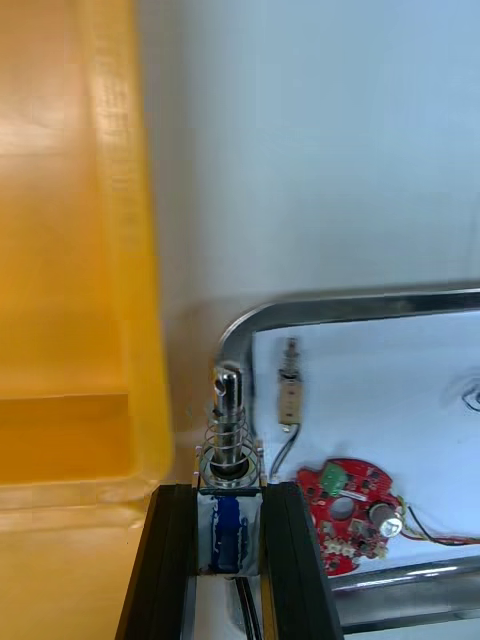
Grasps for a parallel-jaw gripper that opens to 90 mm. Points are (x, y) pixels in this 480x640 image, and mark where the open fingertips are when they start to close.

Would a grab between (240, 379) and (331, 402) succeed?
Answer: Yes

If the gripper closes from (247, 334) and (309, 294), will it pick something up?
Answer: No

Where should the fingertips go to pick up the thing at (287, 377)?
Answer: [[257, 383], [315, 388]]

